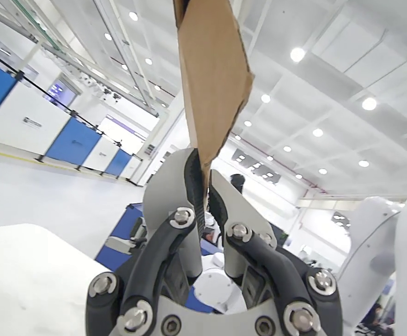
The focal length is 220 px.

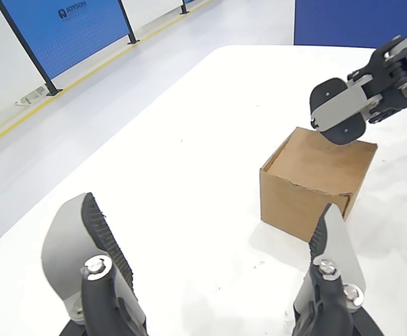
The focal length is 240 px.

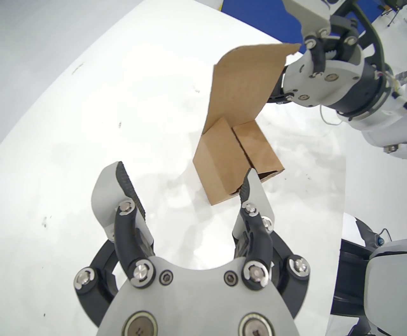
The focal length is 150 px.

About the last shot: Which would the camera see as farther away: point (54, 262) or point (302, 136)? point (302, 136)
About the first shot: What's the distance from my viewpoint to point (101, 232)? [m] 2.74 m
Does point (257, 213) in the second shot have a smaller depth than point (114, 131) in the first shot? yes
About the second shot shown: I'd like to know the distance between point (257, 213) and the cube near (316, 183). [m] 0.09 m
